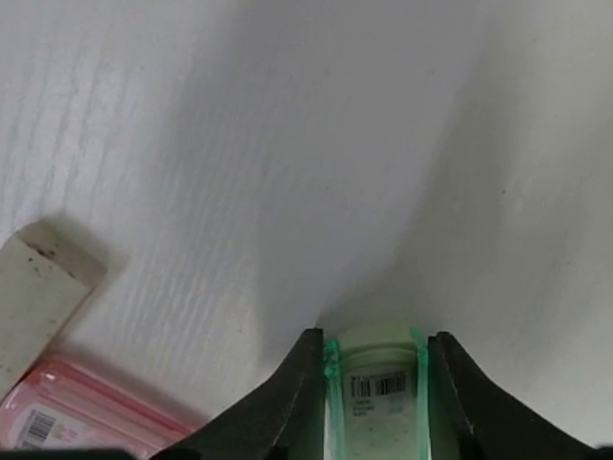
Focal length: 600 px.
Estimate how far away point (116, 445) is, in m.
0.147
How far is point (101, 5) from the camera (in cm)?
12.6
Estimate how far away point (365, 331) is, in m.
0.147
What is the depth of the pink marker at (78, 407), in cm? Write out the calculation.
Real size ≈ 3.9 cm
Opposite edges: (5, 401), (171, 415)
Size in pixels = √((171 - 5)² + (415 - 401)²) = 167 px
Distance = focal length × real size / size in pixels = 600 × 3.9 / 167 = 14.0 cm
